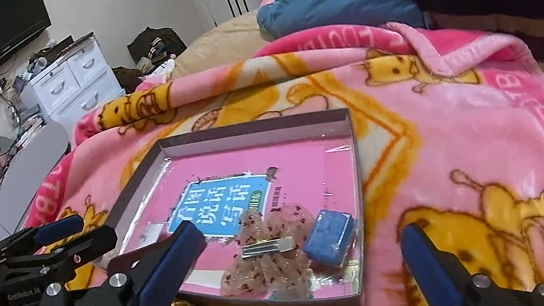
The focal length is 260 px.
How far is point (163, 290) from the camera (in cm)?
7.5
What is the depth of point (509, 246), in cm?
16.2
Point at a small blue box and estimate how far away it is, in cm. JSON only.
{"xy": [331, 236], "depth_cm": 20.1}
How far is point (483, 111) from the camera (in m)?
0.283
